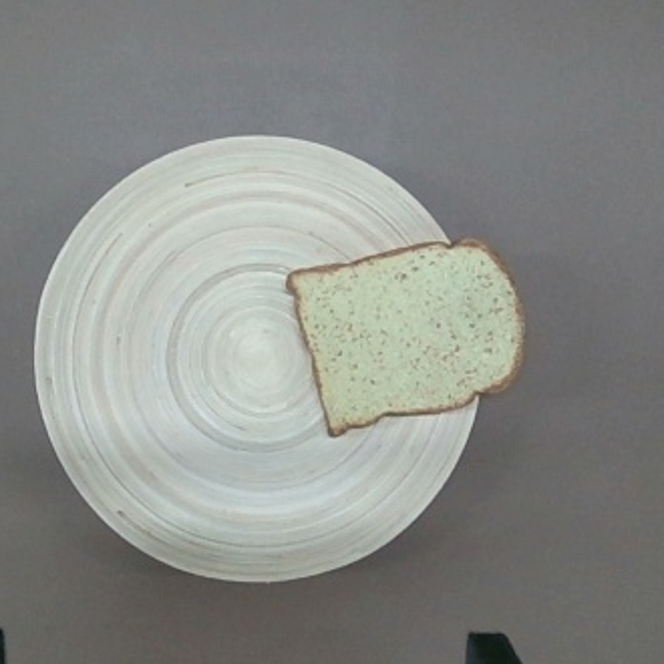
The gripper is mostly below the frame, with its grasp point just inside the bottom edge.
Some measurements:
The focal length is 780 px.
[request] If I'm looking through this camera, how far away is the plate at pixel (182, 409)?
1. 55 centimetres
2. 29 centimetres
[reply] 1
[request] how far is the plate at pixel (182, 409) off the gripper centerline, left or right?
1. 6 centimetres to the left
2. 6 centimetres to the right
[reply] 1
